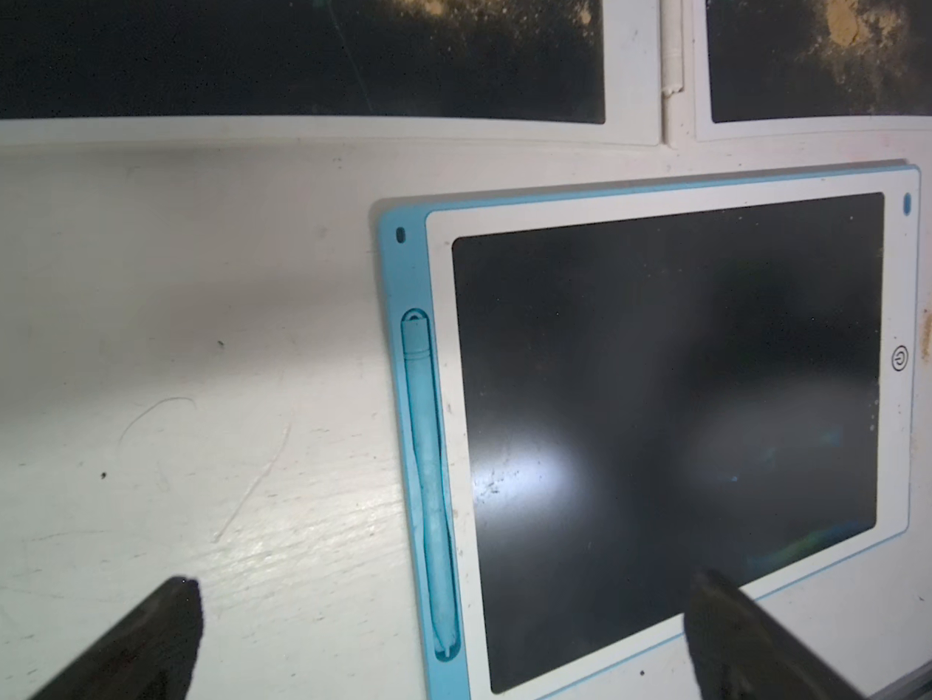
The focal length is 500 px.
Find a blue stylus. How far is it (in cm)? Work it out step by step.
Location: (416, 321)
Edges: (413, 309), (448, 657)
Size in the image = √((448 − 413)² + (657 − 309)²) = 350 px
Real size ≈ 12.6 cm
Distance from the camera = focal length × real size ÷ size in the image = 500 × 12.6 ÷ 350 = 18.0 cm
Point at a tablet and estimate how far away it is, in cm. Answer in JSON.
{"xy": [653, 349], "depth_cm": 21.1}
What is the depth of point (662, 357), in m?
0.213
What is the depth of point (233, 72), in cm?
14.8
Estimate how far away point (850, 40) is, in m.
0.234
